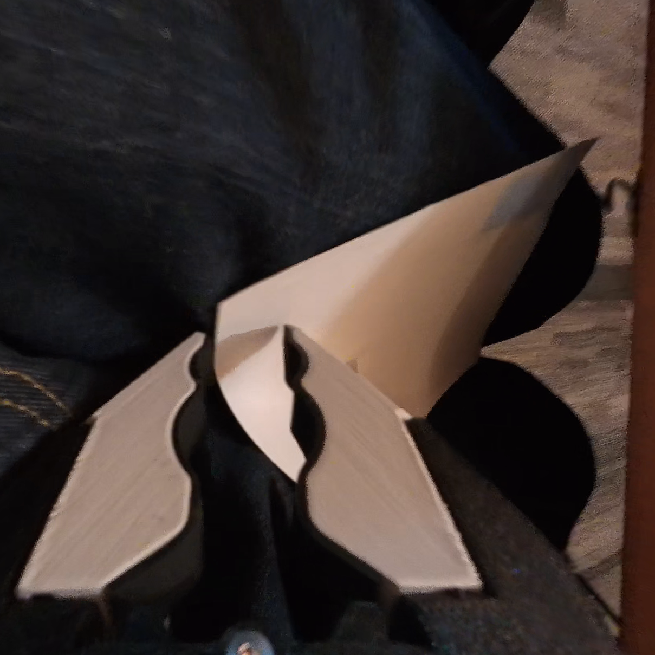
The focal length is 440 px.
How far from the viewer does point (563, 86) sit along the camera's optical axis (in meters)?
1.353

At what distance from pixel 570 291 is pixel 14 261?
20.8 centimetres

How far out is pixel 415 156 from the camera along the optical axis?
0.152 m

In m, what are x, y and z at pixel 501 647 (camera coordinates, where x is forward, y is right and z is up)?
(0.056, 0.022, -0.041)

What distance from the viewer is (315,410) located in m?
0.098

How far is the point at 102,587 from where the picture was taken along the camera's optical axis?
2.12 inches

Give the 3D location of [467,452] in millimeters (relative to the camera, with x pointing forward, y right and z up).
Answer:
(212, 63, -60)

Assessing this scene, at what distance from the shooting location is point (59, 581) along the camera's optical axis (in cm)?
5.4

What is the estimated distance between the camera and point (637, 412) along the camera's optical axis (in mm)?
162

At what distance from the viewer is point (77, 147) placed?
80 mm

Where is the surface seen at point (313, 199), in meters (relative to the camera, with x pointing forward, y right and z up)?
(0.128, -0.006, 0.035)

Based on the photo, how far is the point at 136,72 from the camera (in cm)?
8.5

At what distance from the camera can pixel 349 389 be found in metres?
0.105
